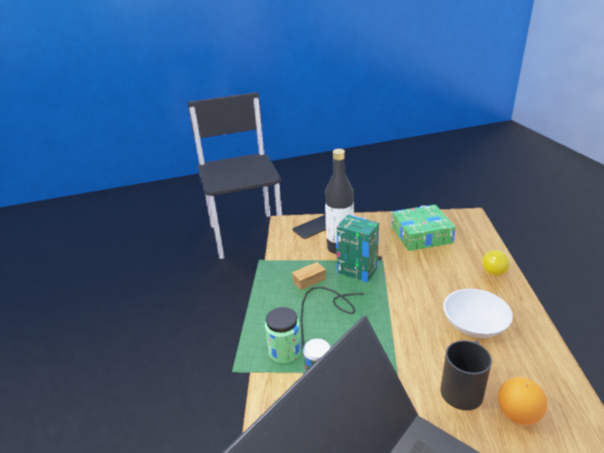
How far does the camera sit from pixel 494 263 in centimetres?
119.9

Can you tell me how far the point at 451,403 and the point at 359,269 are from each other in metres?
0.42

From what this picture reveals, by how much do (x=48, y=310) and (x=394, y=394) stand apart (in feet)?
7.48

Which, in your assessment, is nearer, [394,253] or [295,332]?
[295,332]

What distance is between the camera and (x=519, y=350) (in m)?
1.02

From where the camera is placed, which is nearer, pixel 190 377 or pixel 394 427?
pixel 394 427

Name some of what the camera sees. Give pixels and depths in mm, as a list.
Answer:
- jar (283,335): 975 mm
- block (309,276): 1223 mm
- mug (462,383): 869 mm
- box (423,227): 1341 mm

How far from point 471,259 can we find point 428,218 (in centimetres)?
16.8

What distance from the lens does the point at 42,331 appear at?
2.41 m

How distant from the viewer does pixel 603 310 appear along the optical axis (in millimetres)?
2334

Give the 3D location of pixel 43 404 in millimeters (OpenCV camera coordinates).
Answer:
(-1108, 763, 2032)

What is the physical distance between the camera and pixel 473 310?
44.23 inches

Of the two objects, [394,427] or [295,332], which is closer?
[394,427]

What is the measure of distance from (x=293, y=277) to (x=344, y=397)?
19.02 inches

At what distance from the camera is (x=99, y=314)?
2.50 meters

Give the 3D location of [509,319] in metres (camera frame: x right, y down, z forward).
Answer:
(0.458, 0.206, 1.047)

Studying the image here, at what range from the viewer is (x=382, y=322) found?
1114mm

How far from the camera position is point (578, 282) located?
251.6 centimetres
